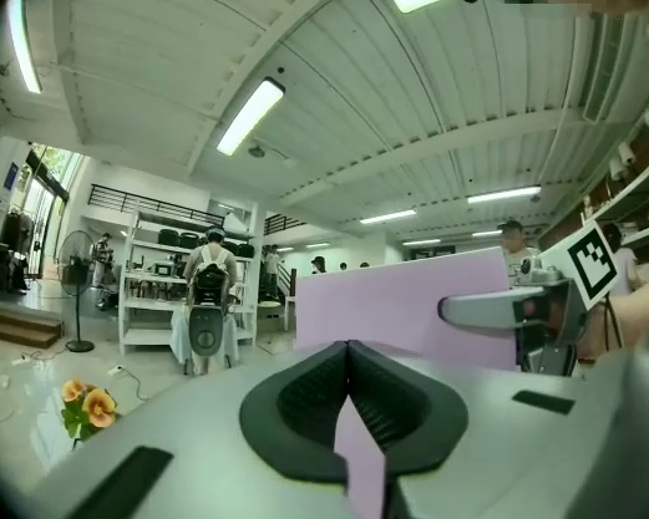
Prompt: Work out how far the spot at (239, 162) is from the camera's viewpoint. (Unit: m) A rough figure will do.
Response: about 2.7 metres

Prompt: Which is further into the scene, the spot at (473, 100) or the spot at (512, 177)?
Response: the spot at (512, 177)

Prompt: depth of the spot at (247, 233)
(Unit: m) A rough figure will do.
Response: about 3.2 metres

Prompt: From the camera's viewpoint, is the spot at (252, 194) closer in than the spot at (492, 101)?
Response: nope

Prompt: For this image, determine the depth of the spot at (267, 96). (Unit: m) A rough figure will do.
Response: about 1.2 metres

